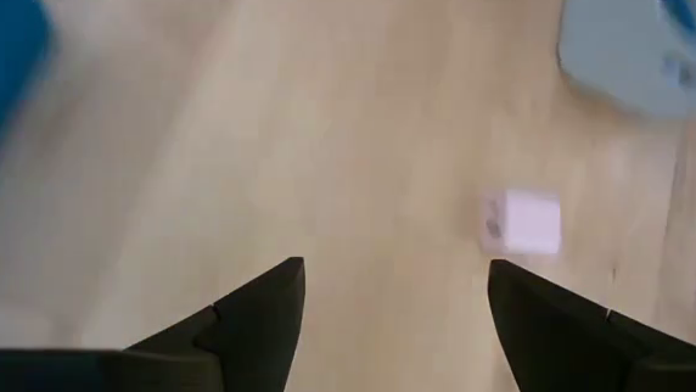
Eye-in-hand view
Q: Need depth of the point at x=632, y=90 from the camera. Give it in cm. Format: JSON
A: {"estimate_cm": 28.8}
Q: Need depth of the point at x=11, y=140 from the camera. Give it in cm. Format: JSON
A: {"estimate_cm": 19.6}
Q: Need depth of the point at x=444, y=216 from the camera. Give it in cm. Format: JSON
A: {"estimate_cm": 27.0}
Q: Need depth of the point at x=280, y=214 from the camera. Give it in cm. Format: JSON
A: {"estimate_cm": 23.3}
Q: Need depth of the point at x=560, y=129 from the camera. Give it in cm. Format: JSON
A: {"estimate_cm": 31.6}
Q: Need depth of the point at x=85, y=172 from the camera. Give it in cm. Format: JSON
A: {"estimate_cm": 20.4}
